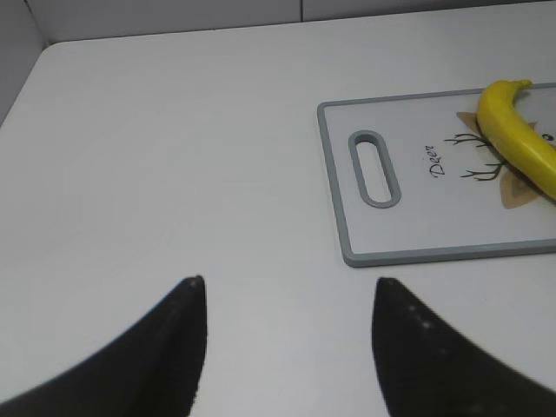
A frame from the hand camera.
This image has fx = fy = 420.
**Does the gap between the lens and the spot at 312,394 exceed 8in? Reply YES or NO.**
YES

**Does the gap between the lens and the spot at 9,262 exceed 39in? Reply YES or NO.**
NO

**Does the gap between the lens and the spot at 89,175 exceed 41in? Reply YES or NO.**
NO

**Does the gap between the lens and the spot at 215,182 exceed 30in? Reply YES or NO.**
NO

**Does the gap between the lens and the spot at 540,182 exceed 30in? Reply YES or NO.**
NO

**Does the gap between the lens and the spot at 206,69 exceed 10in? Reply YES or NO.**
YES

